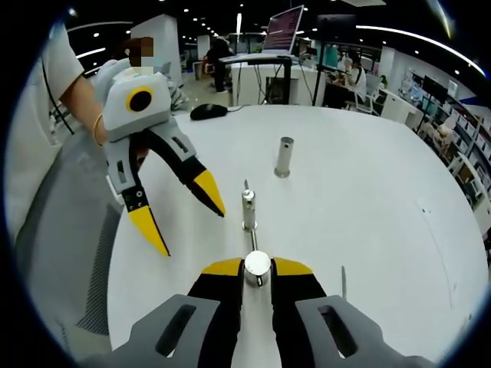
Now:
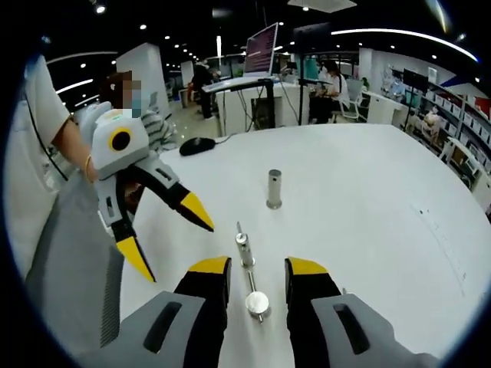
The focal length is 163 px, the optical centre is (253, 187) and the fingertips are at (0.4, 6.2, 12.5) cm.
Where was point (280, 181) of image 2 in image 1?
[291, 149]
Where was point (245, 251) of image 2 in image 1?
[249, 209]
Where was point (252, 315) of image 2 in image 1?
[249, 282]
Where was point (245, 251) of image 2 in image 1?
[250, 210]
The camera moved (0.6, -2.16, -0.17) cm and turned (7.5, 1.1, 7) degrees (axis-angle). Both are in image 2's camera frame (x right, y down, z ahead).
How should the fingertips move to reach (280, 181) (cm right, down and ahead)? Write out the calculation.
Match in image 1: (291, 149)
Lens distortion: too large to triangulate
Depth ≈ 23.4 cm
Right of the camera = (x - centre x) × depth / focal length = (280 - 253) × 23.4 / 163 = 3.9 cm
Down from the camera = (y - centre y) × depth / focal length = (181 - 187) × 23.4 / 163 = -0.9 cm
Offset = (right, down, depth) - fingertips = (3.9, -0.9, 23.4) - (0.4, 6.2, 12.5) = (3.5, -7.1, 10.9) cm
Would the fingertips close on that exact spot? no
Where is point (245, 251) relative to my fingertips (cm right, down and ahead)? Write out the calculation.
Match in image 1: (249, 209)
Lens distortion: too large to triangulate
Depth ≈ 15.8 cm
Right of the camera ≈ -0.8 cm
Down from the camera ≈ 6.5 cm
Offset = (right, down, depth) - fingertips = (-0.8, 6.5, 15.8) - (0.4, 6.2, 12.5) = (-1.2, 0.3, 3.3) cm
Would the fingertips close on that exact spot? no
